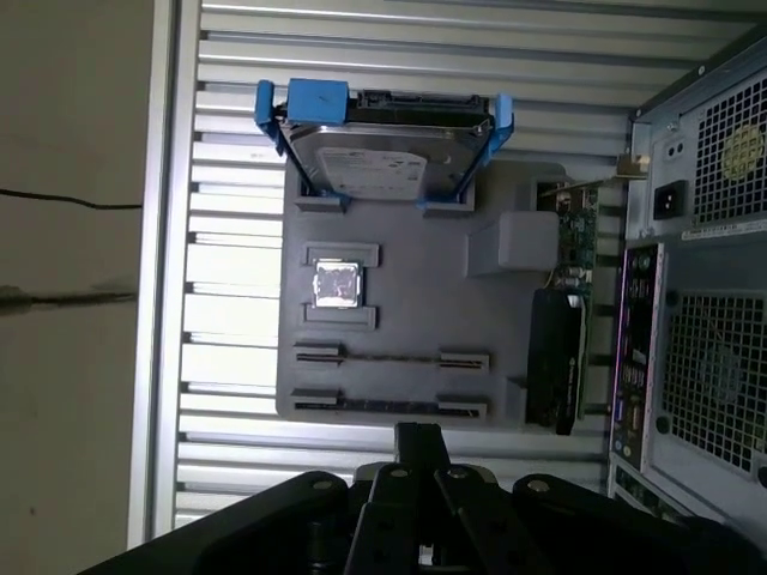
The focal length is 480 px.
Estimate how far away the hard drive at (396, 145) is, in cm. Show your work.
Real span: about 11.4 cm
Edges: (267, 135), (494, 153)
Apparent span = sqrt((494 - 267)^2 + (153 - 135)^2) = 228 px
Distance from the camera = focal length * real span / apparent span = 480 * 11.4 / 228 = 24.0 cm
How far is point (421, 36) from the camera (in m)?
0.368
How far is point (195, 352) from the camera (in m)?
0.373
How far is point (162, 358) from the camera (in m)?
0.376
